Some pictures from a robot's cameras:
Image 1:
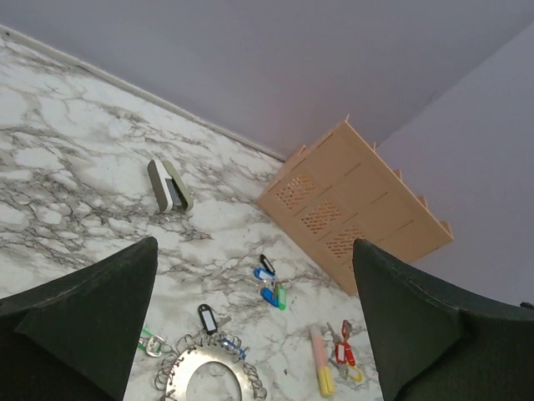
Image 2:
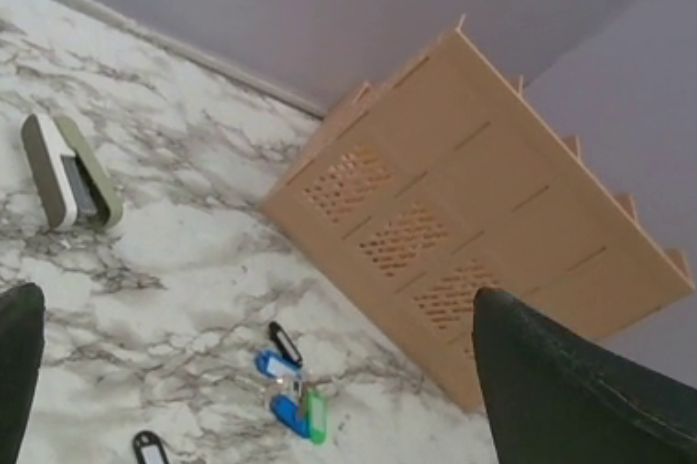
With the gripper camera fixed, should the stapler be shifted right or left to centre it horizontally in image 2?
right
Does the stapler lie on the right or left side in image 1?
left
